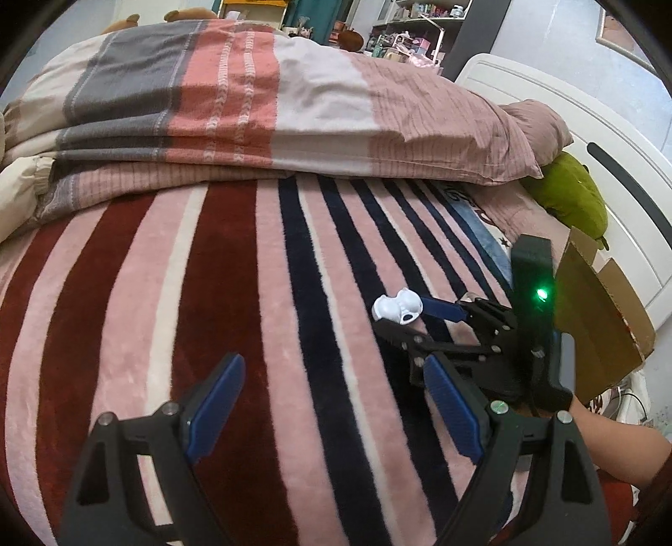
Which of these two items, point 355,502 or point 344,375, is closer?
point 355,502

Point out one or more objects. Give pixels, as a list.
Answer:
- cardboard box (601, 319)
- white headboard (588, 122)

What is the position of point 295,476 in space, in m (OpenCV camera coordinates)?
(-0.027, 0.131, 0.138)

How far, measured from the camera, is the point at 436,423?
193mm

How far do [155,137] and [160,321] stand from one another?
10.01 inches

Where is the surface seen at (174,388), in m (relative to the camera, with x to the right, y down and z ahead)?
(-0.118, 0.077, 0.151)

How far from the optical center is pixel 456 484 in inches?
6.07

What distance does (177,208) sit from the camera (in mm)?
275

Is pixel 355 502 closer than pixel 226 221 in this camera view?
Yes

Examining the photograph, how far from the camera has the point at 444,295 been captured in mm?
304

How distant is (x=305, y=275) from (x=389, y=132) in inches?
11.18

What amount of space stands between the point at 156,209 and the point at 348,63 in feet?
1.422

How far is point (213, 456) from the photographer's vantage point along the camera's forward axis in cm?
13.0

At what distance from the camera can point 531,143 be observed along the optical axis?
16.60 inches

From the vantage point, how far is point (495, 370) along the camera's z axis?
0.140 m

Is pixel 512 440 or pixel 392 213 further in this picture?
pixel 392 213

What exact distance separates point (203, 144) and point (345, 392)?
13.69 inches

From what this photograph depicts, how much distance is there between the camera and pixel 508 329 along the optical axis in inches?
7.01
